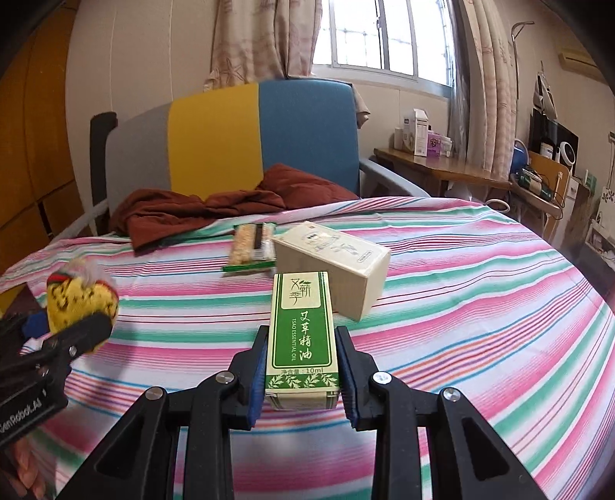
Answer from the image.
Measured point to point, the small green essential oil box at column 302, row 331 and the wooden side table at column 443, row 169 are 0.864 m apart.
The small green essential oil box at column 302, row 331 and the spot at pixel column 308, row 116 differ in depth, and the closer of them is the small green essential oil box at column 302, row 331.
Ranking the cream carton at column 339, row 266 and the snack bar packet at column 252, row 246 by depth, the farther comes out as the snack bar packet.
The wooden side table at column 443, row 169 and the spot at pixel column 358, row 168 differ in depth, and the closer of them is the wooden side table at column 443, row 169.
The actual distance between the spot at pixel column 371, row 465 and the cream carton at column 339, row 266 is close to 0.143 m.
